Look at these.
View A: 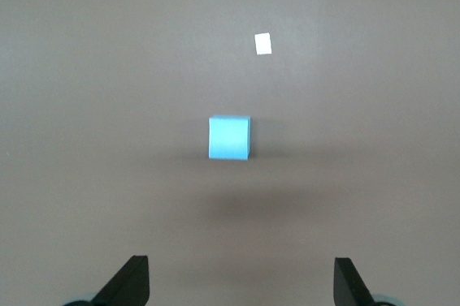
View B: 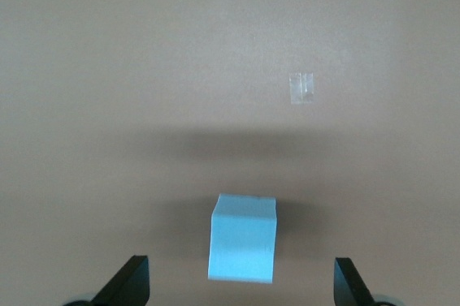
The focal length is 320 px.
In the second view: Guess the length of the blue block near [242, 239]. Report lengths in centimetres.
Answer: roughly 8.2 centimetres
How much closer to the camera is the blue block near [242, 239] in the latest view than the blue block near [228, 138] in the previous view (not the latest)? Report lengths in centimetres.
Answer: 19.7 centimetres
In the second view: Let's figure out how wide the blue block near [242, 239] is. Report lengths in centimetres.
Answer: roughly 5.8 centimetres
